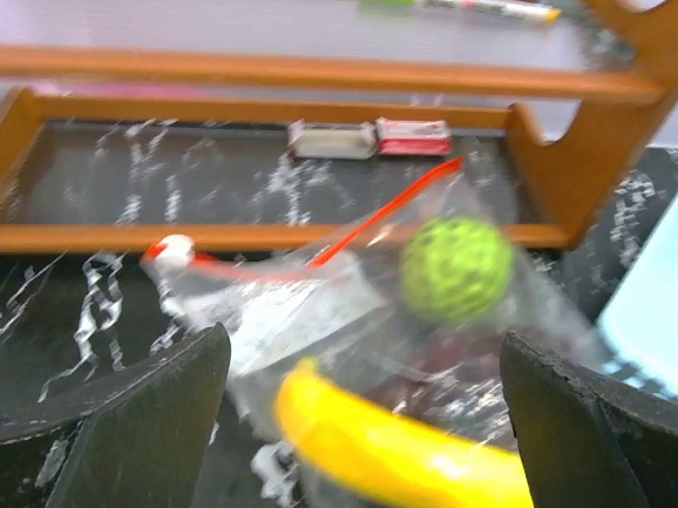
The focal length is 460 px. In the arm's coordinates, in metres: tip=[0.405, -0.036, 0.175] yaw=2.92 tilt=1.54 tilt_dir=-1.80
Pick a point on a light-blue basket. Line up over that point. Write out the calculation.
Light-blue basket: pixel (676, 318)
Spot straight below the gripper: (345, 425)
Error right in the image ≈ 0.270 m
Error up in the image ≈ 0.130 m
Image right, in the arm's axes = (cos(yaw), sin(yaw)) = (cos(2.92), sin(2.92)) = (-0.976, 0.220)
Image up, in the arm's axes = (-sin(yaw), cos(yaw)) = (-0.220, -0.976)
Move = error right × image right + error up × image up = 0.270 × (-0.976, 0.220) + 0.130 × (-0.220, -0.976) = (-0.292, -0.067) m
New position = tip + move = (0.405, -0.036) + (-0.292, -0.067) = (0.113, -0.103) m
Length of the move = √((-0.292)² + (-0.067)²) = 0.300 m
Already lined up (within 0.02 m)? 0.300 ≥ 0.02, so no
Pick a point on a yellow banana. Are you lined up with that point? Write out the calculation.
Yellow banana: pixel (397, 461)
Spot straight below the gripper: (345, 425)
Error right in the image ≈ 0.023 m
Error up in the image ≈ -0.014 m
Image right, in the arm's axes = (cos(yaw), sin(yaw)) = (cos(2.92), sin(2.92)) = (-0.976, 0.220)
Image up, in the arm's axes = (-sin(yaw), cos(yaw)) = (-0.220, -0.976)
Move = error right × image right + error up × image up = 0.023 × (-0.976, 0.220) + (-0.014) × (-0.220, -0.976) = (-0.019, 0.019) m
New position = tip + move = (0.405, -0.036) + (-0.019, 0.019) = (0.386, -0.017) m
Length of the move = √((-0.019)² + 0.019²) = 0.027 m
Lined up (within 0.02 m)? 0.027 ≥ 0.02, so no
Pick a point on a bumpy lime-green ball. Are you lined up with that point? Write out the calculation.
Bumpy lime-green ball: pixel (458, 262)
Spot straight below the gripper: (345, 425)
Error right in the image ≈ 0.069 m
Error up in the image ≈ 0.115 m
Image right, in the arm's axes = (cos(yaw), sin(yaw)) = (cos(2.92), sin(2.92)) = (-0.976, 0.220)
Image up, in the arm's axes = (-sin(yaw), cos(yaw)) = (-0.220, -0.976)
Move = error right × image right + error up × image up = 0.069 × (-0.976, 0.220) + 0.115 × (-0.220, -0.976) = (-0.093, -0.097) m
New position = tip + move = (0.405, -0.036) + (-0.093, -0.097) = (0.312, -0.133) m
Length of the move = √((-0.093)² + (-0.097)²) = 0.134 m
Lined up (within 0.02 m)? 0.134 ≥ 0.02, so no
